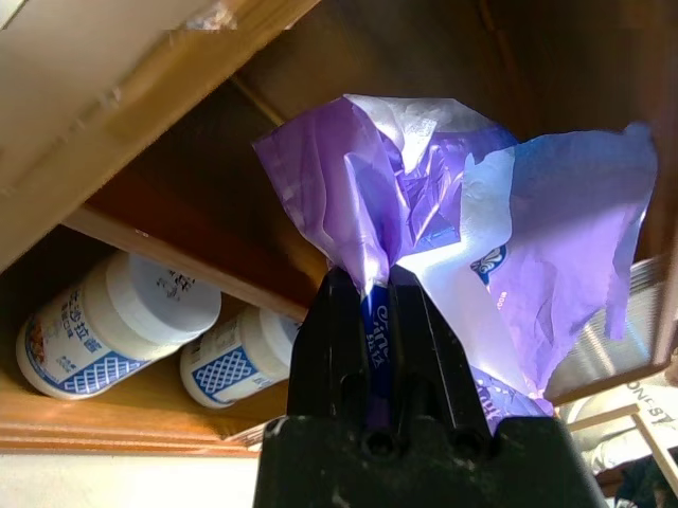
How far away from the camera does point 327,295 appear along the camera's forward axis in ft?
0.30

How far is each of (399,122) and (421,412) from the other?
6.9 cm

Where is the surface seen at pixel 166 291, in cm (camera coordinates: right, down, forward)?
(-7.5, 1.5, 18.0)

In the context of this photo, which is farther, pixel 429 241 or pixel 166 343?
pixel 166 343

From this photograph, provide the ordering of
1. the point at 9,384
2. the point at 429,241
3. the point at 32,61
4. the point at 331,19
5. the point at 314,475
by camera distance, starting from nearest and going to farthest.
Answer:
the point at 314,475
the point at 32,61
the point at 429,241
the point at 9,384
the point at 331,19

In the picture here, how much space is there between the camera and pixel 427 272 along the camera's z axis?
0.367 feet

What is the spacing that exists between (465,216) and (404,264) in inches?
1.08

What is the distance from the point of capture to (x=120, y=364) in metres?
0.18

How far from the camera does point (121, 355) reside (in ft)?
0.59

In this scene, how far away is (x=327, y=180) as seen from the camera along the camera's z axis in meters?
0.10

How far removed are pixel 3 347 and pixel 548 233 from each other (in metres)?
0.23

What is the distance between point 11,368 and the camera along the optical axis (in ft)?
0.59

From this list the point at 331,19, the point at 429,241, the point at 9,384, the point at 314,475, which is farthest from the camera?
the point at 331,19

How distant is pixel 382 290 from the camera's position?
0.300 feet

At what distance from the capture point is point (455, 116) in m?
0.12

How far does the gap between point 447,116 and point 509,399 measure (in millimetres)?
83

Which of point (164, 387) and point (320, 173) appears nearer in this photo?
point (320, 173)

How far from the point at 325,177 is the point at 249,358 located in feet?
0.54

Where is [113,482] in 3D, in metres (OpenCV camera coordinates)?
(-0.117, 0.117, 0.214)

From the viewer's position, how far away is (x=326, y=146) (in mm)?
99

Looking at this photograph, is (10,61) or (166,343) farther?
(166,343)

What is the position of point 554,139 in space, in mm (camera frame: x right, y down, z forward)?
(70, -39, 135)

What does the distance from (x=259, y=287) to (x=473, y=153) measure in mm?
85
